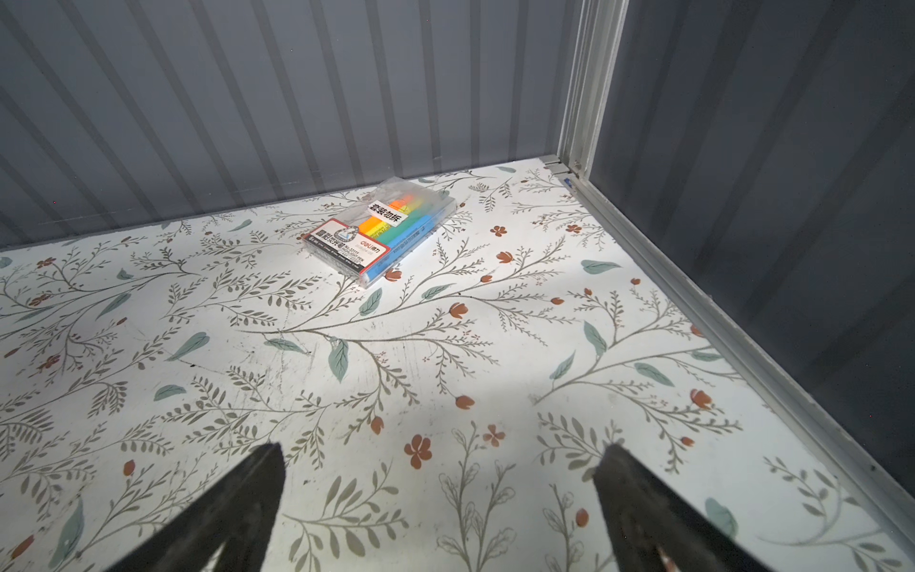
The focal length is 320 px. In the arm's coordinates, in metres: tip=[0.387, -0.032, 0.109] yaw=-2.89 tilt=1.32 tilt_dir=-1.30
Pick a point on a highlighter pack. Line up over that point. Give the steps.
Highlighter pack: at (379, 229)
Where the gripper would land: (450, 547)
Gap right in the image ~ -0.064 m
Gap up in the image ~ 0.241 m
Image right, in the arm's axes = (cos(yaw), sin(yaw)) = (cos(-2.89), sin(-2.89)) = (-0.969, -0.249)
Image up, in the arm's axes = (-sin(yaw), cos(yaw)) = (0.249, -0.969)
Move = gap right * image right + gap up * image up = -0.064 * (-0.969, -0.249) + 0.241 * (0.249, -0.969) = (0.122, -0.218) m
New position = tip + move = (0.387, -0.032) + (0.122, -0.218) = (0.509, -0.250) m
Distance to move = sqrt(0.122**2 + (-0.218)**2) = 0.250 m
Already lined up (within 0.02 m)? 0.250 >= 0.02, so no
